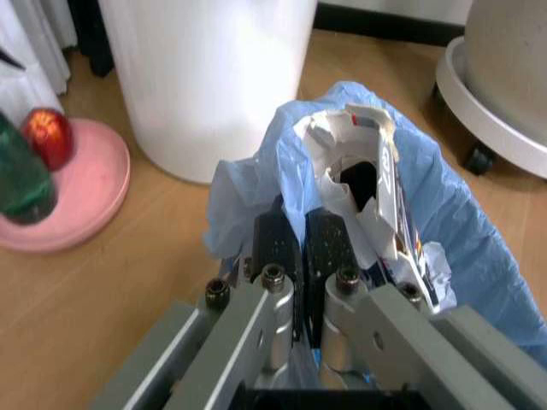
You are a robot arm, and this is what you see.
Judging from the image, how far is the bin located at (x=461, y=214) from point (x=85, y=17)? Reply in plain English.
About 78.7 centimeters apart.
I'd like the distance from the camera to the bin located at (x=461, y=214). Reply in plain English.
The bin located at (x=461, y=214) sits about 21.9 centimeters away.
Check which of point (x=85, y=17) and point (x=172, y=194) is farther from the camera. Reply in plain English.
My answer is point (x=85, y=17).
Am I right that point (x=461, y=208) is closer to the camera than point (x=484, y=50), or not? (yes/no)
yes
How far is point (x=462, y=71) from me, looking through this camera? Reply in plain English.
I'd estimate 69.3 centimeters.
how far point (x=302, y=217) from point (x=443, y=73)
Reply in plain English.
About 74.3 centimeters, straight-line.
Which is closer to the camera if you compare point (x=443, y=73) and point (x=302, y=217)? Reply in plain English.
I'd say point (x=302, y=217).
